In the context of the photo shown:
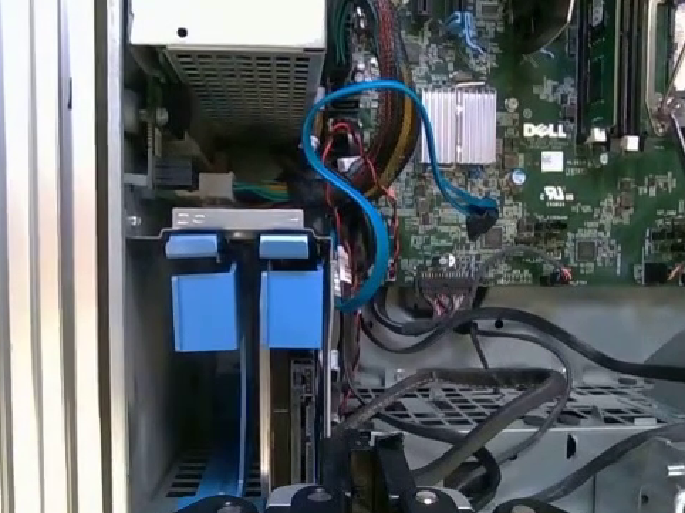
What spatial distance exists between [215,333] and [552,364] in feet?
0.806

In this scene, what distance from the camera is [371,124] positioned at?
1.085 ft

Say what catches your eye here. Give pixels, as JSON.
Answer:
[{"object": "flat blue ribbon cable", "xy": [375, 230]}]

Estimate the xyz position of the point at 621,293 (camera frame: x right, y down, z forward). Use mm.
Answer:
(177, 24, 364)

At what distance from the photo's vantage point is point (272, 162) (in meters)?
0.321

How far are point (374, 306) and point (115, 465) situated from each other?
0.185 metres

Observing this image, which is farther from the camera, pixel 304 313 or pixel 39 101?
pixel 39 101

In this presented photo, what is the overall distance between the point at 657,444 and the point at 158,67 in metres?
0.233

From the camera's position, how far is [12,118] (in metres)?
0.325

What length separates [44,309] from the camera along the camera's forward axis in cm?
32.5

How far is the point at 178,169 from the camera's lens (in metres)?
0.202

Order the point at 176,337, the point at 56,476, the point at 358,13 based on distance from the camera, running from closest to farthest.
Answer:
the point at 176,337 → the point at 358,13 → the point at 56,476

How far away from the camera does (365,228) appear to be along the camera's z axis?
0.268m

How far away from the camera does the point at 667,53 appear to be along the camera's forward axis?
1.158ft

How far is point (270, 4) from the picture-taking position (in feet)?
0.594

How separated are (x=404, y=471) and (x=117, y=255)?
0.110m

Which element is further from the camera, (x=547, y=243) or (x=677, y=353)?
(x=547, y=243)

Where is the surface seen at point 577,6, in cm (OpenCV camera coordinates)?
(13.8, -14.7, 34.6)
